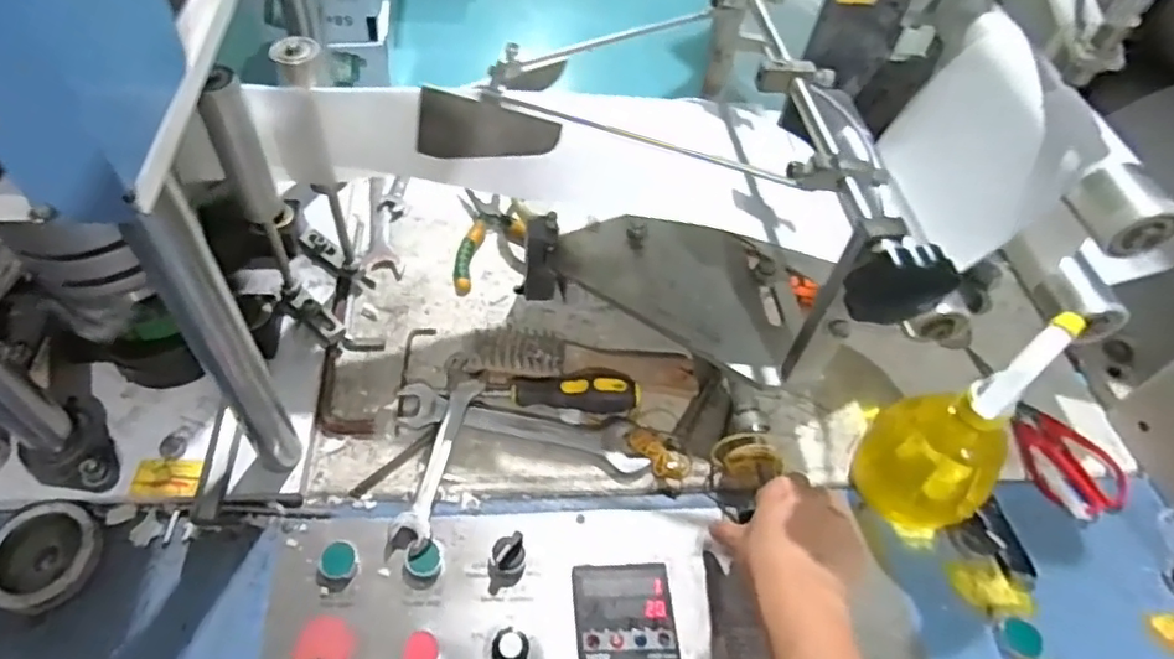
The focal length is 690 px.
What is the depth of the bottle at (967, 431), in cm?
51.4
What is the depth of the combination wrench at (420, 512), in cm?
59.7
